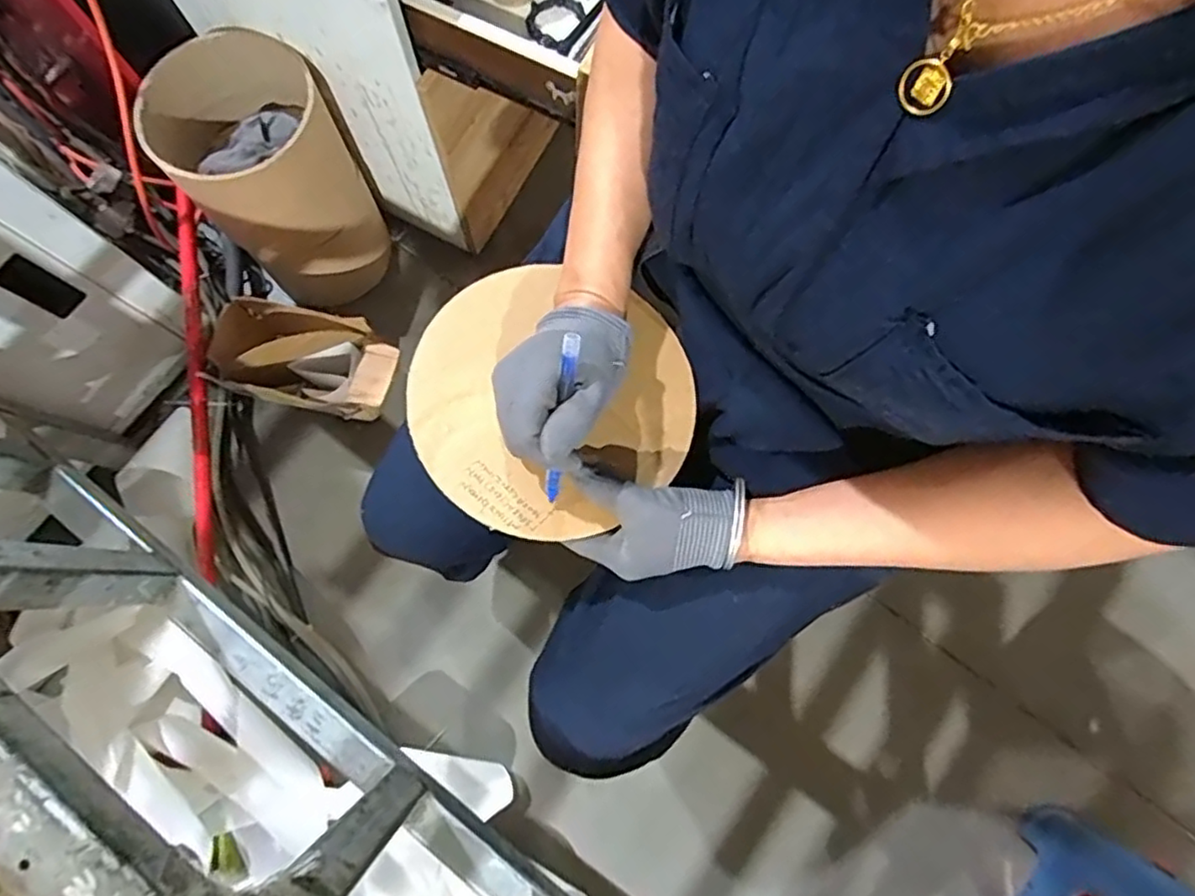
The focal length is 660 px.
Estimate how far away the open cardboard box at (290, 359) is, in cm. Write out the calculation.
Edges: (211, 334), (393, 377)
Actual span ≈ 26.9 cm
Apparent span = √((393 − 211)² + (377 − 334)²) = 187 px
Depth = focal length × actual span / apparent span = 660 × 26.9 / 187 = 94.9 cm
